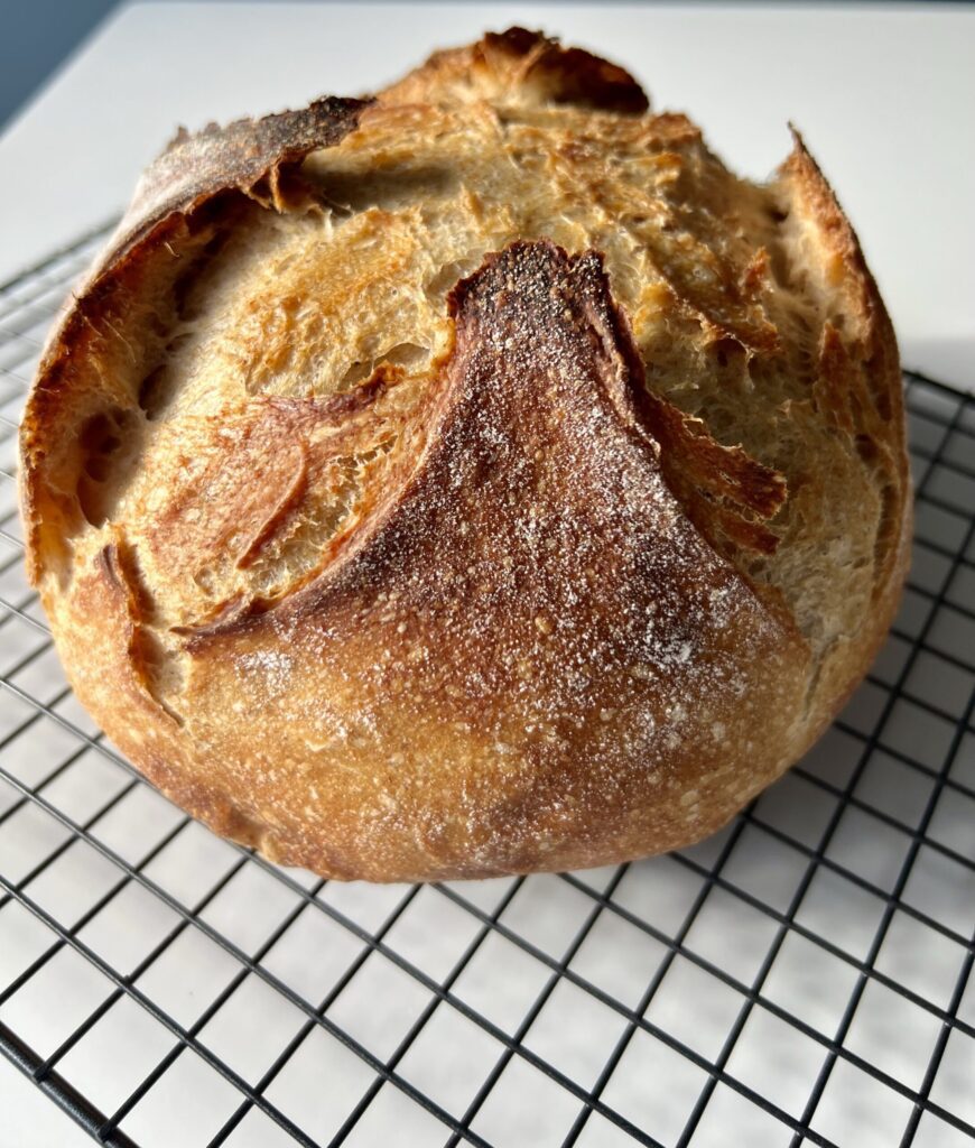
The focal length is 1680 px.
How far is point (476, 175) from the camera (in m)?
0.417
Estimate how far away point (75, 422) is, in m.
0.409
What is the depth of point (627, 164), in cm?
42.8
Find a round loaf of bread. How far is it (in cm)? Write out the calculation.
Location: (469, 477)
Endpoints: (28, 545), (902, 408)
Apparent size = √((902 − 28)² + (545 − 408)²) = 885 px
Physical size ≈ 20.5 cm
Depth = focal length × physical size / apparent size = 1680 × 20.5 / 885 = 38.9 cm
